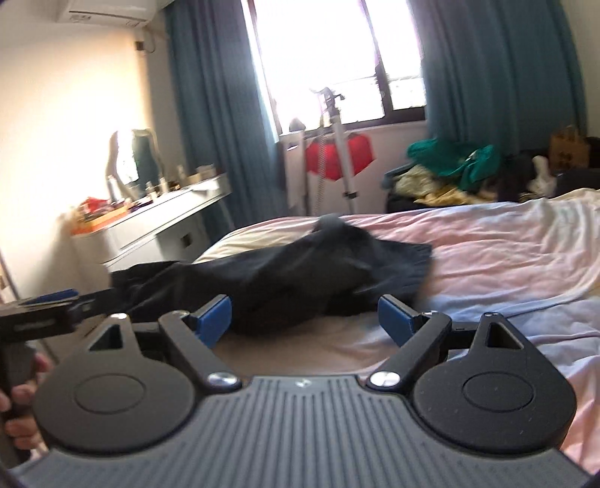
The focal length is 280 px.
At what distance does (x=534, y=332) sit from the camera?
0.280 metres

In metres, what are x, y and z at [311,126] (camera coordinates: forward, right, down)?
(2.037, 0.048, -0.831)

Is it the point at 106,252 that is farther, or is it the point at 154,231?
the point at 154,231

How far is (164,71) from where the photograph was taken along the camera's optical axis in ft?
6.232

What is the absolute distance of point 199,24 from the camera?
1.727 meters

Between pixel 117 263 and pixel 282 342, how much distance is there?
1133mm

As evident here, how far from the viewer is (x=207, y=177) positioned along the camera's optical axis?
6.496 ft

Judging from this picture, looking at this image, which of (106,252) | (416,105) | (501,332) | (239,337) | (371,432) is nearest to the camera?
(371,432)

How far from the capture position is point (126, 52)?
4.936ft

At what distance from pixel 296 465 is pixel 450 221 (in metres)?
0.728

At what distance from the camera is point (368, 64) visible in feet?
5.691

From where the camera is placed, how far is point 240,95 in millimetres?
1876

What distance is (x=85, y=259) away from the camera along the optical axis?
1.143m

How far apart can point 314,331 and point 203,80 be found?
226.6cm

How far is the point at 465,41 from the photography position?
48.73 inches

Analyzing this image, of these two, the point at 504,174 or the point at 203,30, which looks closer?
the point at 504,174

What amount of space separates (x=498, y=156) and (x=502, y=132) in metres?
0.421

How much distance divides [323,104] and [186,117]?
1375 millimetres

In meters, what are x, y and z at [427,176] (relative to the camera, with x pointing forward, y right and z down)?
(1.482, 0.704, -0.335)

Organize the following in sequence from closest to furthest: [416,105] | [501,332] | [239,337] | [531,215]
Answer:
[501,332] < [239,337] < [531,215] < [416,105]

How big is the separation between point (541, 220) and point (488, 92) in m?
1.307

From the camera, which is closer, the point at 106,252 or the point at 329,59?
the point at 106,252

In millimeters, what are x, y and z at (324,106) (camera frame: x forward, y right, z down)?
(1319, 98, -655)
